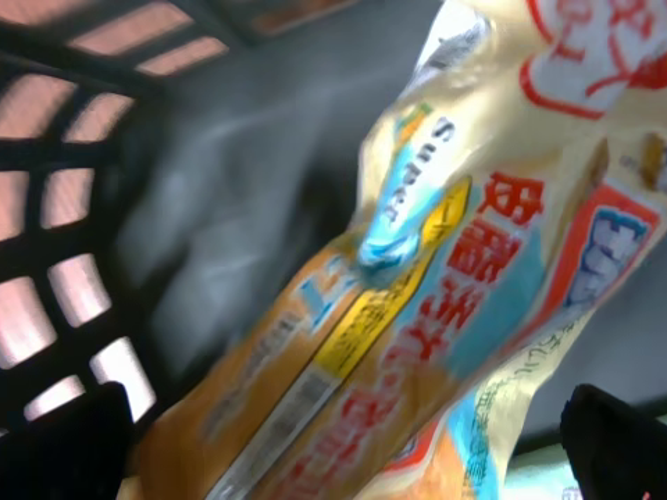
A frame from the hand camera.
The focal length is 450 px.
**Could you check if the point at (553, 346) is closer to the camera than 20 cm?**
yes

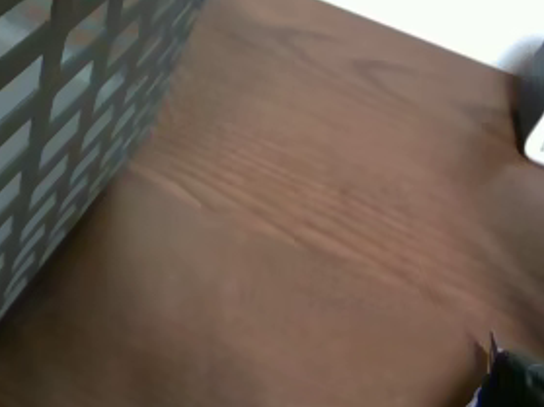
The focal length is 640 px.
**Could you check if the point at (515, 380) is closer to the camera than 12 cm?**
yes

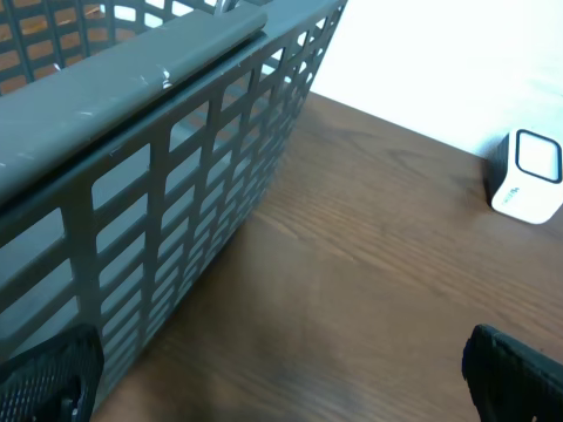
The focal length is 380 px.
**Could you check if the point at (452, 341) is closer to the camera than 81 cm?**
yes

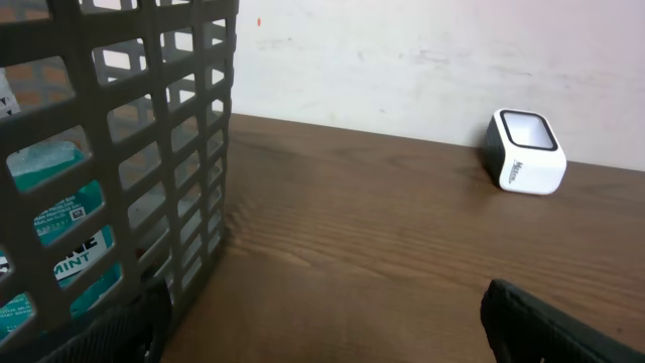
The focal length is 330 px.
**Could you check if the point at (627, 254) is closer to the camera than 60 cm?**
yes

